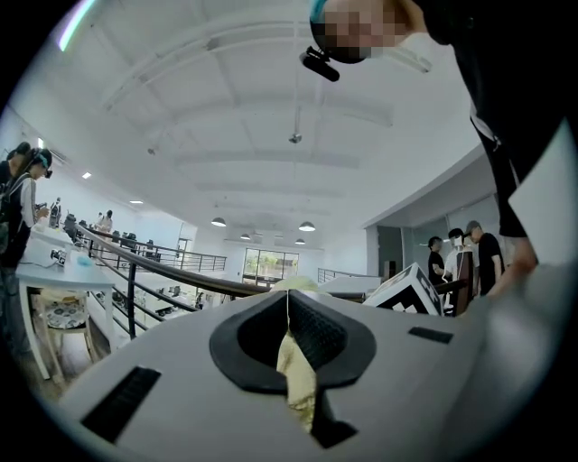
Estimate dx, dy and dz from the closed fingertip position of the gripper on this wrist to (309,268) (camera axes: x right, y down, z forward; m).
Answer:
(1.070, 2.052, 6.581)

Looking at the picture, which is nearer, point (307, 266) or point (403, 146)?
point (403, 146)

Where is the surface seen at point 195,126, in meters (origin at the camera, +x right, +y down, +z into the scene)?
(-2.023, -2.201, 2.234)

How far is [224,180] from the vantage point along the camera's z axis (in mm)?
4174

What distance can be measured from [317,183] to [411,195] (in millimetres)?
2819

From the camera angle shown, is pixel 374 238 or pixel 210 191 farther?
pixel 210 191

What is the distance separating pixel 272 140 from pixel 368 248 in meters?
3.62

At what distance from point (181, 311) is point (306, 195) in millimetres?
6631

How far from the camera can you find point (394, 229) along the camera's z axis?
3.50m

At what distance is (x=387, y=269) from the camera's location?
81.56 inches

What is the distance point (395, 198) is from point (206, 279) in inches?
109.04

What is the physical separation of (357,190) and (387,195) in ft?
4.68

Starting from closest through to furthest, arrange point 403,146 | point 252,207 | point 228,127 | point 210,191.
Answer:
point 403,146 < point 228,127 < point 210,191 < point 252,207

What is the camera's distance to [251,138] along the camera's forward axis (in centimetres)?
271.5

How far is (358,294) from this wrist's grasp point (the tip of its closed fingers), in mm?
789

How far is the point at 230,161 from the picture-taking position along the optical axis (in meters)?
3.37

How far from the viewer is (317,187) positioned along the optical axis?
4290 mm

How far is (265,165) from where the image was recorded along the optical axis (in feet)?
11.58

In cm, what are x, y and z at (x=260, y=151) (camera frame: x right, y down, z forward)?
(-68.0, -188.7, 309.1)

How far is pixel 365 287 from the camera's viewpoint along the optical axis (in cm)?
205.7

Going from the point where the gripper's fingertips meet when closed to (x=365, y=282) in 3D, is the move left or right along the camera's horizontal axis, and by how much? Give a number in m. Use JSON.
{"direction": "right", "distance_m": 1.338}

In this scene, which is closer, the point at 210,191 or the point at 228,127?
the point at 228,127

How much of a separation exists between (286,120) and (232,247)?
6.67 meters

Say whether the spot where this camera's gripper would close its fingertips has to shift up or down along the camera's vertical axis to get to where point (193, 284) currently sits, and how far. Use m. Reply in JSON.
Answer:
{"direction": "down", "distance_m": 0.304}

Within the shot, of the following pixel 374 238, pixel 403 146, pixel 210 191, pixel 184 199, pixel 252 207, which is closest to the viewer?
pixel 403 146

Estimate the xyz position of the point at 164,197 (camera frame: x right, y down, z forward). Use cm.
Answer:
(-383.7, -93.4, 334.2)

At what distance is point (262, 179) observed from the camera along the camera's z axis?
13.452 feet
